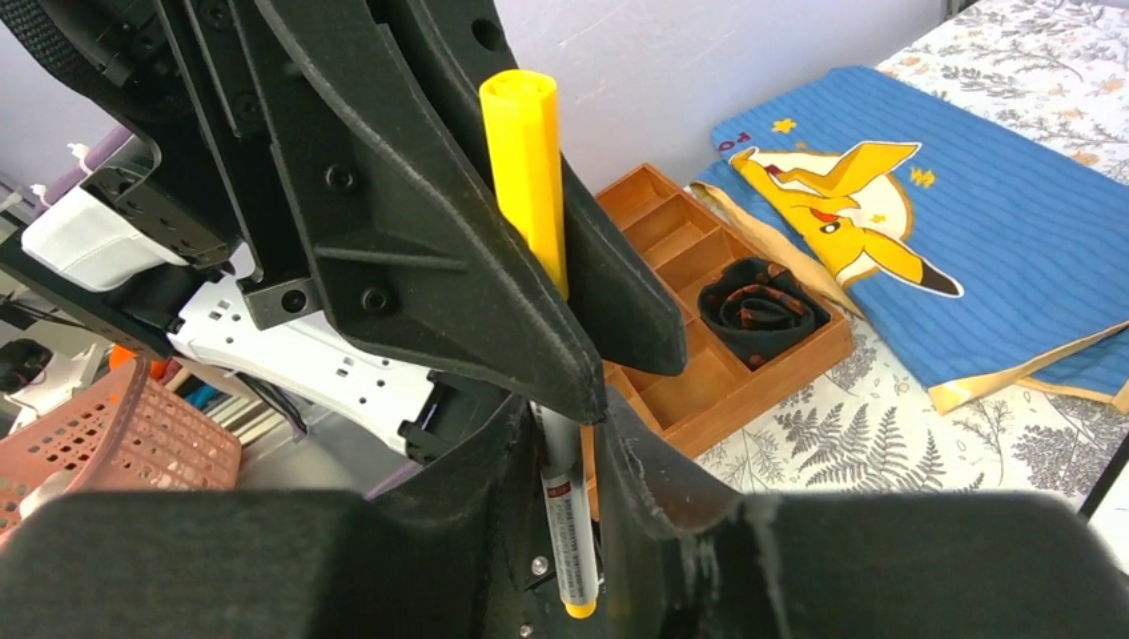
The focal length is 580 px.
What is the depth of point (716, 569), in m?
0.044
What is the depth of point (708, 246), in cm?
57.4
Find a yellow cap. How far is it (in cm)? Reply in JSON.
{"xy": [519, 92], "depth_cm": 9.0}
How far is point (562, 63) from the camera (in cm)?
62.8
